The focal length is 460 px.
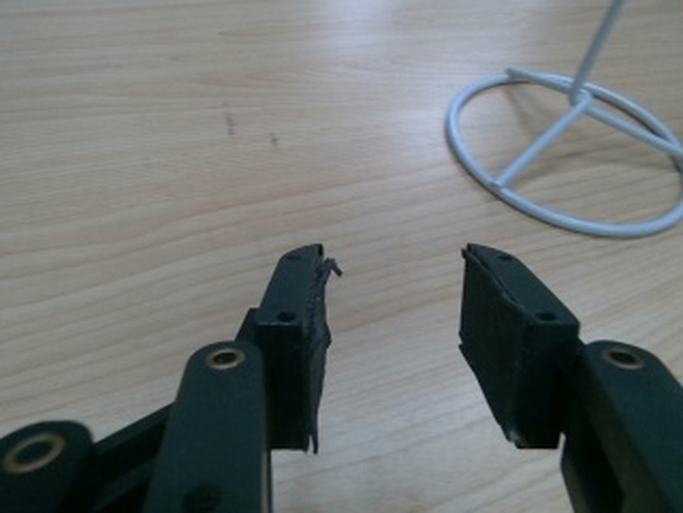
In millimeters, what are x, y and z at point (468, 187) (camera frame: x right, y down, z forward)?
(63, -34, 229)

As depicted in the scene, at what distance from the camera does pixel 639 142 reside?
10.47 inches

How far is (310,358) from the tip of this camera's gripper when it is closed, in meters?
0.040

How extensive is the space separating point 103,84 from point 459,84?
209 millimetres

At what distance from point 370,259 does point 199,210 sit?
0.256ft

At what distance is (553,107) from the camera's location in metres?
0.280

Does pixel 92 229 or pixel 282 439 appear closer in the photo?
pixel 282 439

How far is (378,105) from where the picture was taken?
0.869ft

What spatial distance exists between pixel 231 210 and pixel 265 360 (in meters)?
0.139

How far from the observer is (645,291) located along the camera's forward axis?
0.196 meters

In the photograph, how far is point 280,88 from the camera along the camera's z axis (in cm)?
26.7

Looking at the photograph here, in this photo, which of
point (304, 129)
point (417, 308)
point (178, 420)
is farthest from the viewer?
point (304, 129)

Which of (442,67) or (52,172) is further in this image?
(442,67)

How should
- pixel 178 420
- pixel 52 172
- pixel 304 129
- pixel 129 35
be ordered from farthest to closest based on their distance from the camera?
pixel 129 35 > pixel 304 129 > pixel 52 172 > pixel 178 420

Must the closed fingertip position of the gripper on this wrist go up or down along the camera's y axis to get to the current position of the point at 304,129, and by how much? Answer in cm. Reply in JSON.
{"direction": "up", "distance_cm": 7.4}

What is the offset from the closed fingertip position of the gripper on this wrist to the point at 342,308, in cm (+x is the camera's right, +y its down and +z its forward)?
(-1.1, 1.4, 6.6)

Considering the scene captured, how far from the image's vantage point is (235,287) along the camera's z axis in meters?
0.180

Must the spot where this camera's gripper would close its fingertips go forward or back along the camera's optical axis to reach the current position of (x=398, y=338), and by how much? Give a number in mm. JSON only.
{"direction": "forward", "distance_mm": 60}

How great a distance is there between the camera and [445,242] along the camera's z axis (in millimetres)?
204

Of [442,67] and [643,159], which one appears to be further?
[442,67]

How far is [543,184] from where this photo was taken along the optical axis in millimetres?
234

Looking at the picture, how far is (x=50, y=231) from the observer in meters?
0.189

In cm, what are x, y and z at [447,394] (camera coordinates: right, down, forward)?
(3.7, 4.8, 16.0)

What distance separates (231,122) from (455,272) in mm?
140

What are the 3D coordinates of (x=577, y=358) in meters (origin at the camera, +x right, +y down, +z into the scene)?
(0.037, 0.016, 0.072)

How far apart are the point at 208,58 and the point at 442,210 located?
0.175 metres

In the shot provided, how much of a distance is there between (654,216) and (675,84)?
149 mm
